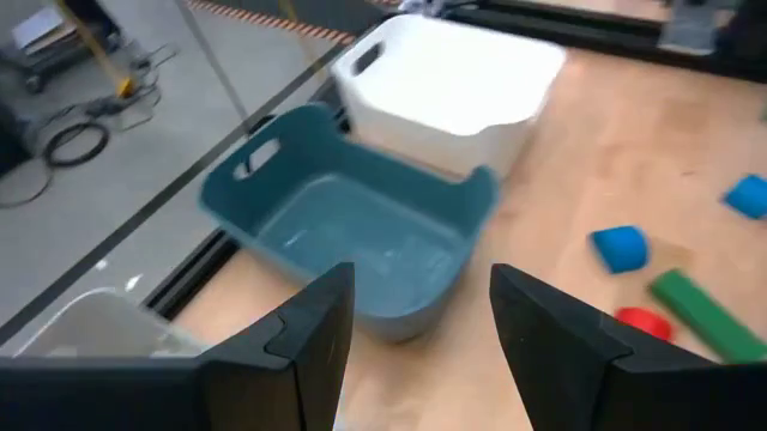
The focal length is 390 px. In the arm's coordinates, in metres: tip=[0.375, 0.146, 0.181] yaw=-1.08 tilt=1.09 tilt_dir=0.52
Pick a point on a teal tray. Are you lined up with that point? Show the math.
Teal tray: pixel (348, 240)
Going straight down, the gripper lands: below the image
Offset right in the image ≈ -0.056 m
Offset up in the image ≈ 0.161 m
Image right, in the arm's axes = (cos(yaw), sin(yaw)) = (cos(-1.08), sin(-1.08)) = (0.471, -0.882)
Image up, in the arm's axes = (-sin(yaw), cos(yaw)) = (0.882, 0.471)
Move = offset right · image right + offset up · image up = -0.056 · (0.471, -0.882) + 0.161 · (0.882, 0.471) = (0.116, 0.125) m
New position = tip + move = (0.375, 0.146) + (0.116, 0.125) = (0.491, 0.271) m
Length of the move = √(0.116² + 0.125²) = 0.171 m
Lined up (within 0.02 m)? 0.171 ≥ 0.02, so no
